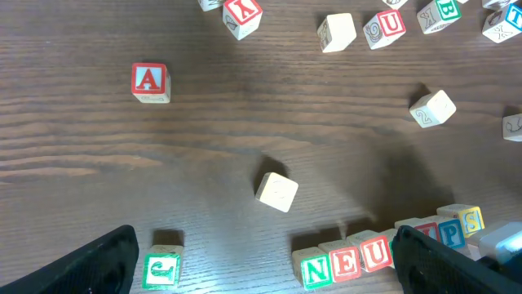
### Distance, the green-lettered cube @ (161, 270) to the plain-faced cube @ (277, 190)? Tell me briefly.
A string stretched from the green-lettered cube @ (161, 270) to the plain-faced cube @ (277, 190) would measure 12.5 centimeters.

### What's the actual width across the plain-faced cube @ (277, 190)? Tell me briefly.
To grasp the plain-faced cube @ (277, 190), the gripper must open about 3.6 centimeters.

